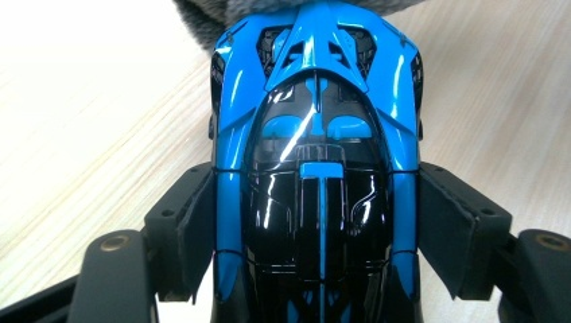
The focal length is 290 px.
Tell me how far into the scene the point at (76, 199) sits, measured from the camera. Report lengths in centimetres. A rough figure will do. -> approximately 17 cm
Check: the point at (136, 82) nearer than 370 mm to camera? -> yes
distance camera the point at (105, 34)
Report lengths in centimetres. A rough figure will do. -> approximately 21 cm
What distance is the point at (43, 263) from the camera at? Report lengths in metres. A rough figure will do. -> approximately 0.16 m
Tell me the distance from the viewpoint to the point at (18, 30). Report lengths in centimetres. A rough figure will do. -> approximately 21 cm
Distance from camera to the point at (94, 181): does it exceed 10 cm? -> yes
